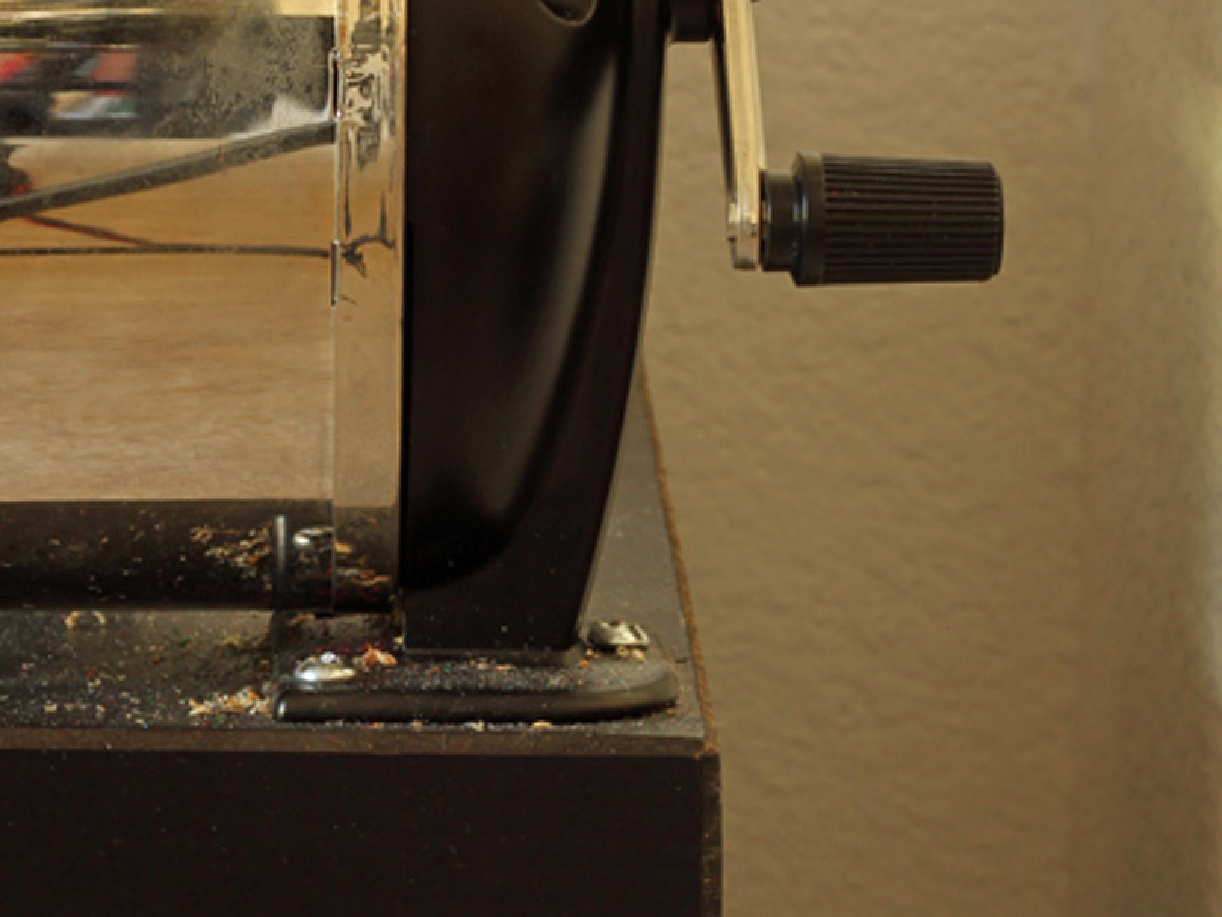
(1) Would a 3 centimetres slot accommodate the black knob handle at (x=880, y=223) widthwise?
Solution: Yes.
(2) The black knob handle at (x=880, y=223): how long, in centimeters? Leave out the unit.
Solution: 3.2
